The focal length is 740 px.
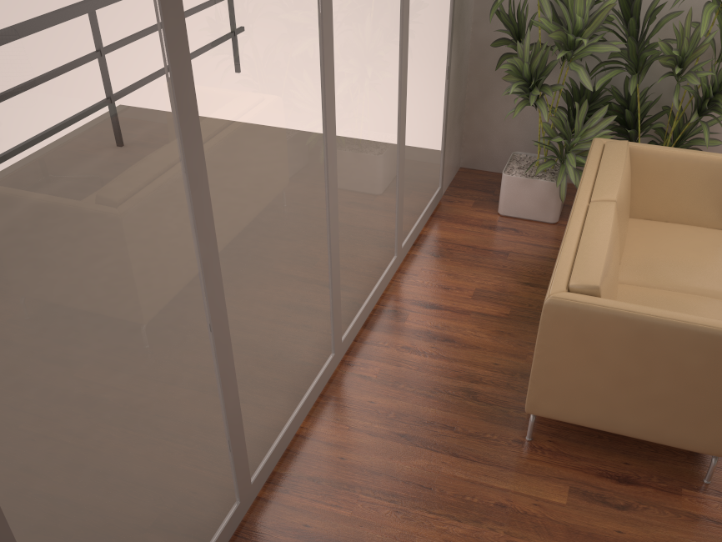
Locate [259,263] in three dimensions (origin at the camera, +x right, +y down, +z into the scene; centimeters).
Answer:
(-37, -3, 271)

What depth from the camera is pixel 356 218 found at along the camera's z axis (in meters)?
3.67

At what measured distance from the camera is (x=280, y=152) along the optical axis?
272cm

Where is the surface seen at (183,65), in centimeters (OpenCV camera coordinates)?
(-47, -55, 204)

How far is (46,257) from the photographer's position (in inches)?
65.6

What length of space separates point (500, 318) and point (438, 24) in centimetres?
178

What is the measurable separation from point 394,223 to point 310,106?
1.54 m

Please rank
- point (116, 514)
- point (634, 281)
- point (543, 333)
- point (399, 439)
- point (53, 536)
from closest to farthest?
point (53, 536) → point (116, 514) → point (543, 333) → point (399, 439) → point (634, 281)

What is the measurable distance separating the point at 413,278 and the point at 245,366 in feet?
6.45

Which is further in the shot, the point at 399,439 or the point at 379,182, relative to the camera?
the point at 379,182

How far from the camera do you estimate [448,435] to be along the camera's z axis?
3.38 m

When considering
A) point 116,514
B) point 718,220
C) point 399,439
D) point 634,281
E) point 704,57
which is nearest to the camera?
point 116,514

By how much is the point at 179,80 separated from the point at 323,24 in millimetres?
995

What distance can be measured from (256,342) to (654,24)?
3667 millimetres

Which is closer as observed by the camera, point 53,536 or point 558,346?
point 53,536

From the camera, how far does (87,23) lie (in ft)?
5.52

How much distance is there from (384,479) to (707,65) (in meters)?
3.61

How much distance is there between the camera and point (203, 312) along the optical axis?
2.38m

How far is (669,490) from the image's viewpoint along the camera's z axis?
121 inches

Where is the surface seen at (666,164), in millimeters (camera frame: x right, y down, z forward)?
(1724, -596, 4186)

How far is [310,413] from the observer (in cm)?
351

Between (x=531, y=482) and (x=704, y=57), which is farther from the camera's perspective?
(x=704, y=57)

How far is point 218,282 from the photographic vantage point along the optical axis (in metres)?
2.42
